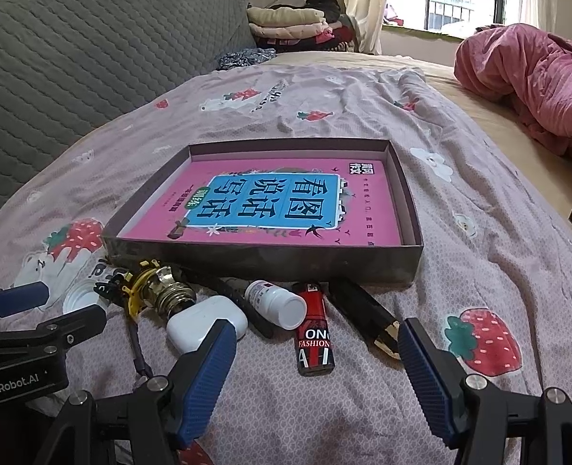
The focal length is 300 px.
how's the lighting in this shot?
bright enough, soft indoor daylight
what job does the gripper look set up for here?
It looks set up to pick up small loose items on a bed, possibly to put them in the box behind them.
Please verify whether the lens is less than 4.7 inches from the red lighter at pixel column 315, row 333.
No.
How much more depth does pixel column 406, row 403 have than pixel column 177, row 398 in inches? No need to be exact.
~3 inches.
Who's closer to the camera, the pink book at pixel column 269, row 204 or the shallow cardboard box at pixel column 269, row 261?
The shallow cardboard box.
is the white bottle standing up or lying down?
lying on its side
